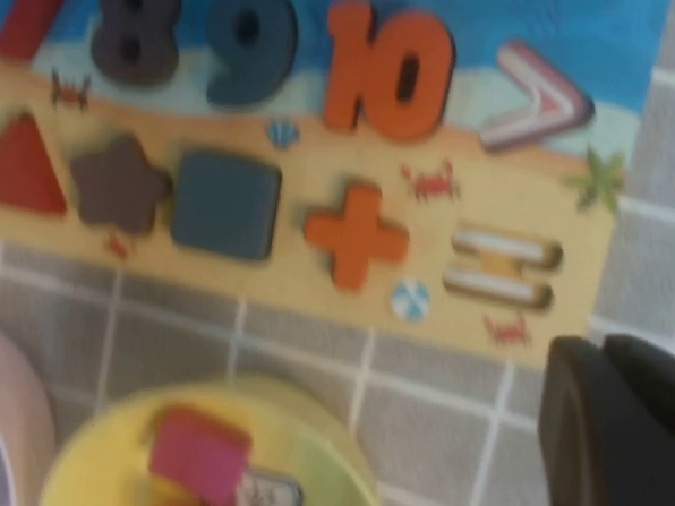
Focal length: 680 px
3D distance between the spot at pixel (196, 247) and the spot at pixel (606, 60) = 15 centimetres.
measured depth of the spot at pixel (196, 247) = 24 centimetres.
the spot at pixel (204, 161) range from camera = 24 centimetres.
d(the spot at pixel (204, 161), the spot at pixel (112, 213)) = 4 centimetres.
